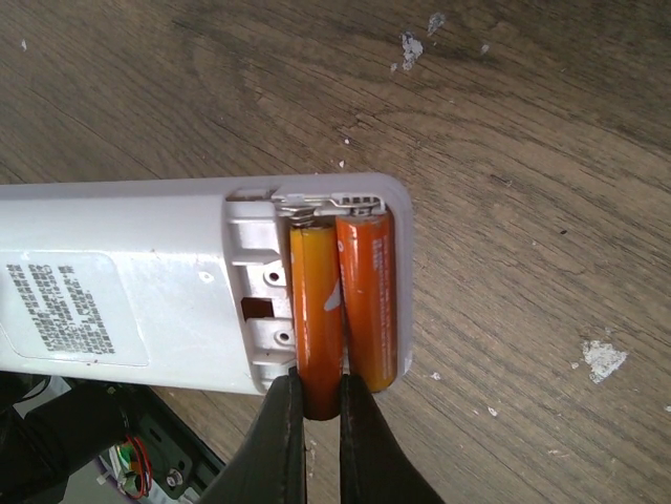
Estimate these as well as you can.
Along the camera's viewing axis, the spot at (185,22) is 24.2 cm out.
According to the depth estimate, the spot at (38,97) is 33.1 cm from the camera.
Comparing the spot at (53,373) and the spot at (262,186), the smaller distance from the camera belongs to the spot at (262,186).
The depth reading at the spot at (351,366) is 9.2 cm.
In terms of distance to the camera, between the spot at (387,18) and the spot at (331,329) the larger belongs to the spot at (387,18).
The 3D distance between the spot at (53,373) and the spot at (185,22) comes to 21.5 cm.
